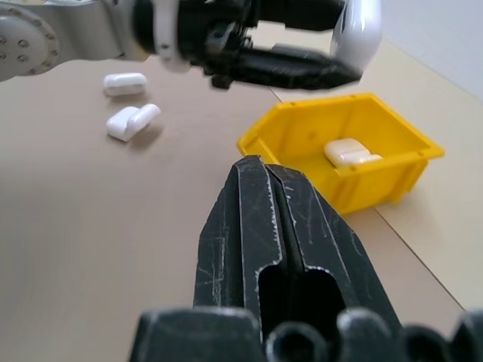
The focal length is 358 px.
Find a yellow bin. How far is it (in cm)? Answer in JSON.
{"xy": [378, 176], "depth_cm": 31.8}
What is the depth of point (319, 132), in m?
0.40
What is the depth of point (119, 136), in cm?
40.4
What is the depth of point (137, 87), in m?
0.46
